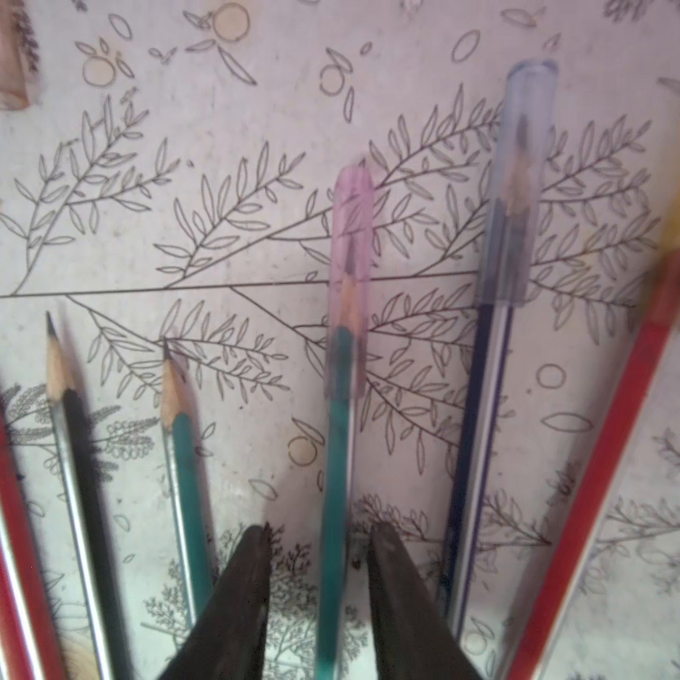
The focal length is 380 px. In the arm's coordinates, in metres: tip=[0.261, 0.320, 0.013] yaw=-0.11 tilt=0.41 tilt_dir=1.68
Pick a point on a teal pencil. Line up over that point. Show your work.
Teal pencil: at (335, 471)
Where the gripper would land: (319, 547)
Gap right in the picture ≈ 0.004 m
Gap up in the picture ≈ 0.020 m
Picture right, in the arm's axes = (cos(yaw), sin(yaw)) = (cos(-0.11), sin(-0.11)) = (0.994, -0.110)
Picture up, in the arm's axes = (-sin(yaw), cos(yaw)) = (0.110, 0.994)
Move = gap right · picture right + gap up · picture up = 0.004 · (0.994, -0.110) + 0.020 · (0.110, 0.994) = (0.006, 0.019) m
Target = tip + move = (0.261, 0.320) + (0.006, 0.019) = (0.267, 0.339) m
Distance to move = √(0.006² + 0.019²) = 0.01992 m
Lined up before moving (within 0.02 m)? 0.01992 < 0.02, so yes
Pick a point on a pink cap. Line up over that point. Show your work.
Pink cap: at (351, 234)
Where the gripper would land: (319, 547)
Gap right in the picture ≈ 0.007 m
Gap up in the picture ≈ 0.073 m
Picture right, in the arm's axes = (cos(yaw), sin(yaw)) = (cos(-0.11), sin(-0.11)) = (0.994, -0.110)
Picture up, in the arm's axes = (-sin(yaw), cos(yaw)) = (0.110, 0.994)
Move = gap right · picture right + gap up · picture up = 0.007 · (0.994, -0.110) + 0.073 · (0.110, 0.994) = (0.015, 0.072) m
Target = tip + move = (0.261, 0.320) + (0.015, 0.072) = (0.276, 0.392) m
Distance to move = √(0.015² + 0.072²) = 0.074 m
Lined up before moving (within 0.02 m)? 0.074 ≥ 0.02, so no
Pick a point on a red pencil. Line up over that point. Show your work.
Red pencil: at (593, 471)
Where the gripper would land: (319, 547)
Gap right in the picture ≈ 0.065 m
Gap up in the picture ≈ 0.021 m
Picture right, in the arm's axes = (cos(yaw), sin(yaw)) = (cos(-0.11), sin(-0.11)) = (0.994, -0.110)
Picture up, in the arm's axes = (-sin(yaw), cos(yaw)) = (0.110, 0.994)
Move = gap right · picture right + gap up · picture up = 0.065 · (0.994, -0.110) + 0.021 · (0.110, 0.994) = (0.067, 0.014) m
Target = tip + move = (0.261, 0.320) + (0.067, 0.014) = (0.328, 0.334) m
Distance to move = √(0.067² + 0.014²) = 0.068 m
Lined up before moving (within 0.02 m)? 0.068 ≥ 0.02, so no
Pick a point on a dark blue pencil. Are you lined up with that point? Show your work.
Dark blue pencil: at (477, 441)
Where the gripper would land: (319, 547)
Gap right in the picture ≈ 0.038 m
Gap up in the picture ≈ 0.027 m
Picture right, in the arm's axes = (cos(yaw), sin(yaw)) = (cos(-0.11), sin(-0.11)) = (0.994, -0.110)
Picture up, in the arm's axes = (-sin(yaw), cos(yaw)) = (0.110, 0.994)
Move = gap right · picture right + gap up · picture up = 0.038 · (0.994, -0.110) + 0.027 · (0.110, 0.994) = (0.041, 0.023) m
Target = tip + move = (0.261, 0.320) + (0.041, 0.023) = (0.302, 0.343) m
Distance to move = √(0.041² + 0.023²) = 0.047 m
Lined up (within 0.02 m)? 0.047 ≥ 0.02, so no
